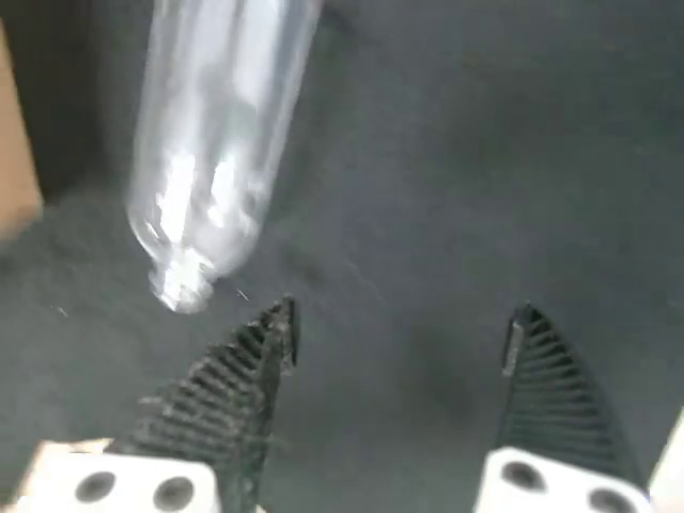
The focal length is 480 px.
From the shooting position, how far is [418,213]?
7.37 inches

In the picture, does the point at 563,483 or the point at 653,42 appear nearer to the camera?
the point at 563,483

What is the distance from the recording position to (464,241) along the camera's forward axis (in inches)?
7.54

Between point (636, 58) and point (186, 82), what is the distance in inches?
6.08

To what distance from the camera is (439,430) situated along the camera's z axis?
0.227 meters

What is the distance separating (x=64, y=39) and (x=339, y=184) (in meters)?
0.105

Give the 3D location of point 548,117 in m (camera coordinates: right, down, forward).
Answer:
(0.076, -0.048, 0.173)

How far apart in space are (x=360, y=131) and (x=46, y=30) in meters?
0.111

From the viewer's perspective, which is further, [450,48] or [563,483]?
[450,48]

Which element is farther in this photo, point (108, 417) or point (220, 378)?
point (108, 417)

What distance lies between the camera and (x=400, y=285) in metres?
0.199

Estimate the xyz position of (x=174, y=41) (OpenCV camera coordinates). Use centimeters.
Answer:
(-5.4, -7.1, 16.4)

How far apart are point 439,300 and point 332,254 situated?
4.9 centimetres

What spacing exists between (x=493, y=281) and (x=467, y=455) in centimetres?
9.2

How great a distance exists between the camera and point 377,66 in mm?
168

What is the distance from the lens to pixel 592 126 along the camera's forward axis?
17.4 centimetres

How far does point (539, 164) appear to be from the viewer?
0.180 meters

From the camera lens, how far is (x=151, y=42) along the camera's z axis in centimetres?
16.5

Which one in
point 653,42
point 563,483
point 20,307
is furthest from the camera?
point 20,307

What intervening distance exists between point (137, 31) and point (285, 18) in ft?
0.164

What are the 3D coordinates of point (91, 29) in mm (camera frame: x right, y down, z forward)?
(-82, -74, 163)

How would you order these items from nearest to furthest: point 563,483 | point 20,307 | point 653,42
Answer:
point 563,483
point 653,42
point 20,307

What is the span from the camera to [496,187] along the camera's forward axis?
183 millimetres
